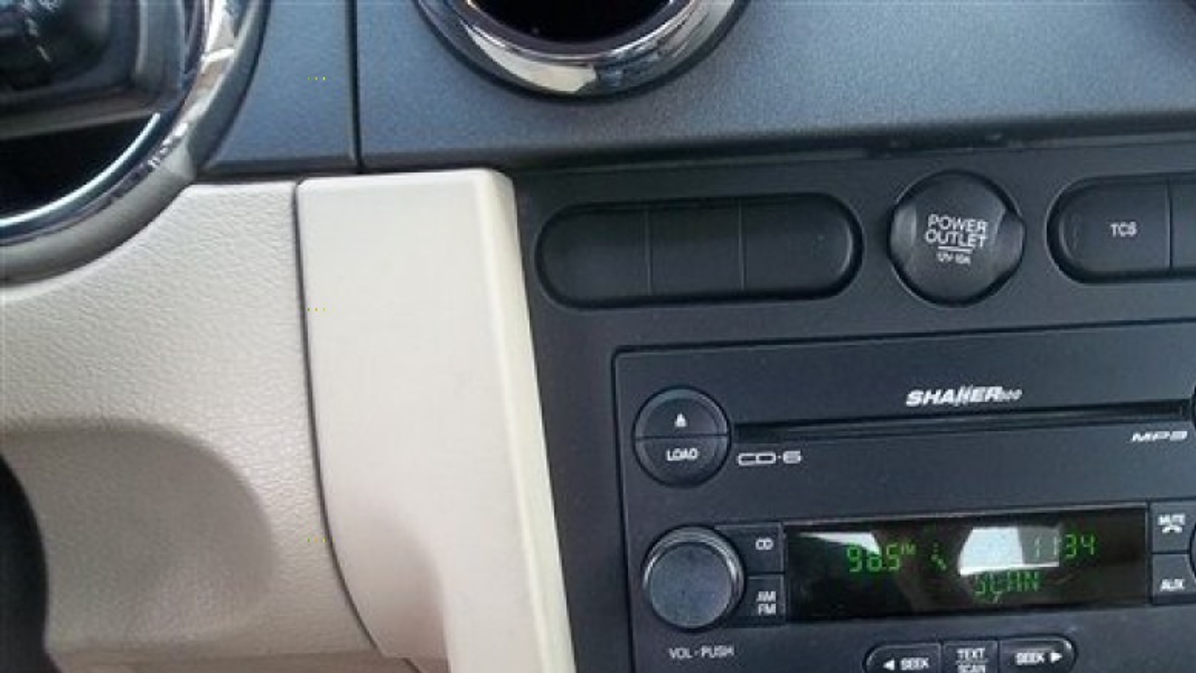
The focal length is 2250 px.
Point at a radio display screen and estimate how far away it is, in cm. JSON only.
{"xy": [968, 565], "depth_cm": 63.7}
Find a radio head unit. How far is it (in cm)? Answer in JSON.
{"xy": [967, 549], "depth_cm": 63.6}
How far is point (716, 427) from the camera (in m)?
0.63
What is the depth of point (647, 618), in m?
0.64
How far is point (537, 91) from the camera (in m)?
0.59
